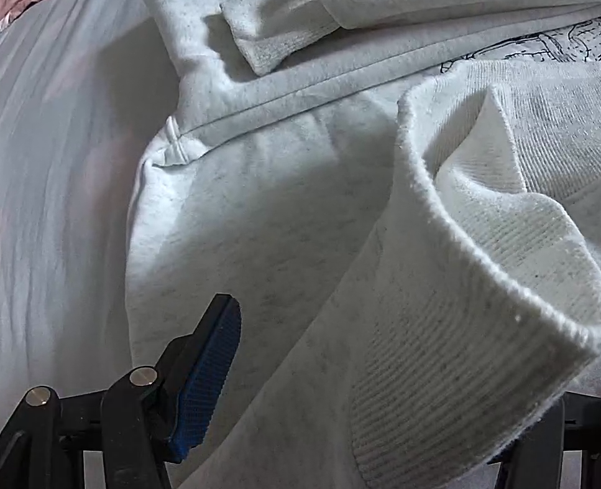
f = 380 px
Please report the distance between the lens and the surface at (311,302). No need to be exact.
14 cm
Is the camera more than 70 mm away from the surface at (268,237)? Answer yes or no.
yes
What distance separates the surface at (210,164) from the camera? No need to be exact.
19 cm
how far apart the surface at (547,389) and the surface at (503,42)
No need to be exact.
19 cm
